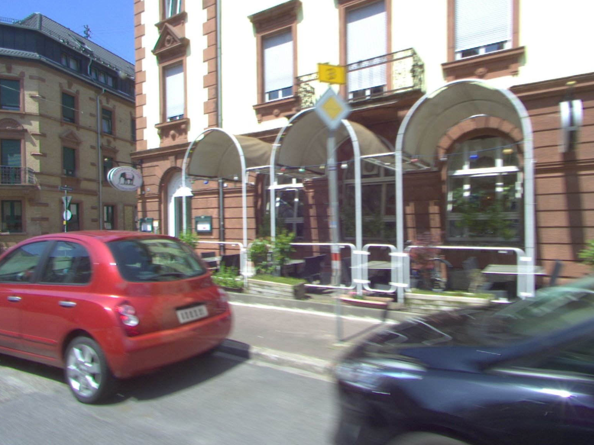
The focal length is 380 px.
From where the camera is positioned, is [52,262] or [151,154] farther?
[151,154]

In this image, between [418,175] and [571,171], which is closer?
[571,171]

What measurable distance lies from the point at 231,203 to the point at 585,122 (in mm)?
8989

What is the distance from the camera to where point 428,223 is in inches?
333

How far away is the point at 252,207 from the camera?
11.3 metres

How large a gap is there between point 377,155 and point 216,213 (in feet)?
22.3

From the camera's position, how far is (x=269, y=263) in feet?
25.1

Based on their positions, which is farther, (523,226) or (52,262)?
(523,226)

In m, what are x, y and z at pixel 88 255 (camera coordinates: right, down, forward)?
(-2.29, 0.35, 4.20)

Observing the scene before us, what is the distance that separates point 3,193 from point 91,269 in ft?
76.9

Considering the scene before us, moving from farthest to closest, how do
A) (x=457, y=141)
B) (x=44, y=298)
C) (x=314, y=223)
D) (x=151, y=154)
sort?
(x=151, y=154) > (x=314, y=223) > (x=457, y=141) > (x=44, y=298)

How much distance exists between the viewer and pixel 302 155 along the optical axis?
8.49 metres

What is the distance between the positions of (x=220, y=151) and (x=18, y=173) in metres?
20.0

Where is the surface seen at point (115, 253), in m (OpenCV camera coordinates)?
(-1.72, 0.29, 3.62)

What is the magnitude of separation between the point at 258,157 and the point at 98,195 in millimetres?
22869

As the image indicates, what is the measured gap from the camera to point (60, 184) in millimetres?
24220

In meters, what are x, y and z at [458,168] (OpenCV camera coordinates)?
(3.84, -1.25, 8.81)

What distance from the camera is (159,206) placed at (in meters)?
13.5

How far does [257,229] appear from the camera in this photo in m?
11.3

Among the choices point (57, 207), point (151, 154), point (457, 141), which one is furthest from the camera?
point (57, 207)

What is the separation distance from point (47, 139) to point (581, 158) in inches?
1048

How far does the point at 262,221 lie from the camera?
1133cm

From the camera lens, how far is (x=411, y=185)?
8.68 meters
